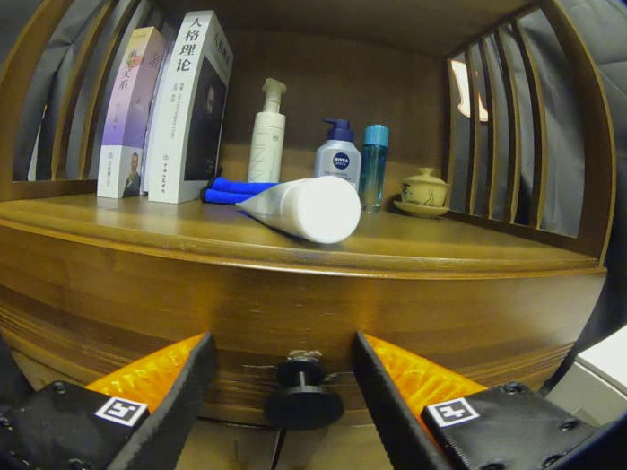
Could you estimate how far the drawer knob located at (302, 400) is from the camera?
About 11.4 centimetres

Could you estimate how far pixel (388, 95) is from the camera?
About 50.4 centimetres

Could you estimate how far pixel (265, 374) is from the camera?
About 14.7 centimetres

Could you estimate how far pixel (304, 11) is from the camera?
About 34.5 centimetres

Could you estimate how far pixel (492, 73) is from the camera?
About 32.8 centimetres

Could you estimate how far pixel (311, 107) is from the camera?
About 50.4 centimetres

